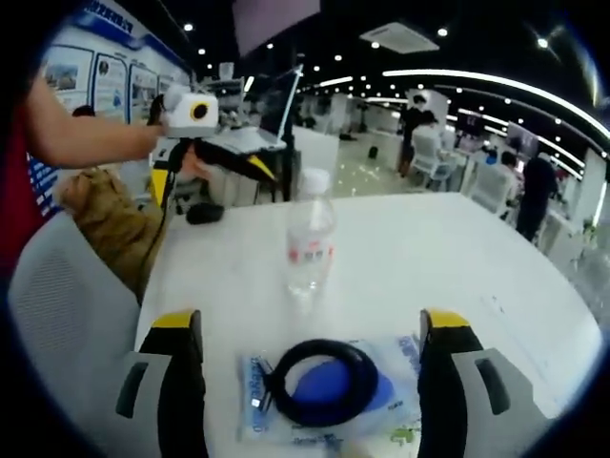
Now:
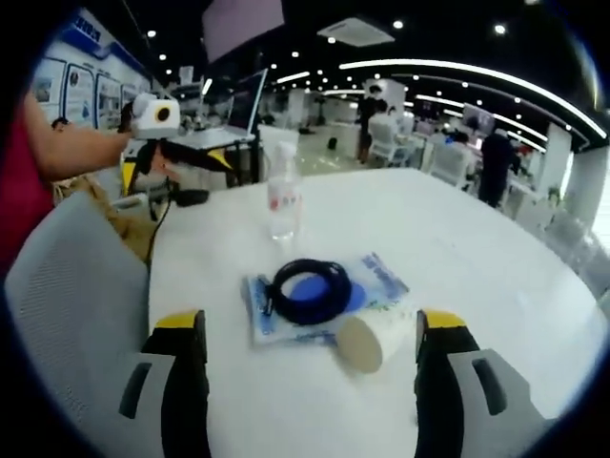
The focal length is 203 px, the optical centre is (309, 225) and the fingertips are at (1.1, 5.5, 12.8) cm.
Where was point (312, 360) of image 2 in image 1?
out of view
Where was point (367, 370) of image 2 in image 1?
out of view
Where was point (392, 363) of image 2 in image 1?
out of view
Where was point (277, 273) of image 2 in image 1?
[284, 355]
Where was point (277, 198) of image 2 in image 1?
[298, 251]
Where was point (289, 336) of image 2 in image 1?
[285, 438]
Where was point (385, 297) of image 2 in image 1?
[414, 396]
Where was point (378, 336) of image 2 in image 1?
out of view
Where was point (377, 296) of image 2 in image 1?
[405, 394]
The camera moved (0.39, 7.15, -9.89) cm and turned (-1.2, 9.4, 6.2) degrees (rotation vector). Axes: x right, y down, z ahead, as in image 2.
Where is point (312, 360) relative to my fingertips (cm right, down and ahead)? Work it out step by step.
Same point in image 1: out of view, so can't triangulate
Depth ≈ 19.0 cm
Right of the camera ≈ 0.3 cm
Down from the camera ≈ 15.1 cm
Offset = (right, down, depth) - fingertips = (0.3, 15.1, 19.0) - (1.1, 5.5, 12.8) = (-0.8, 9.6, 6.2) cm
Between the fingers? no
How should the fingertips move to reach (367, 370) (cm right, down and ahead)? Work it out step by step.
Same point in image 1: out of view, so can't triangulate
Depth ≈ 15.8 cm
Right of the camera ≈ 5.8 cm
Down from the camera ≈ 14.5 cm
Offset = (right, down, depth) - fingertips = (5.8, 14.5, 15.8) - (1.1, 5.5, 12.8) = (4.7, 9.0, 3.0) cm
Between the fingers? no
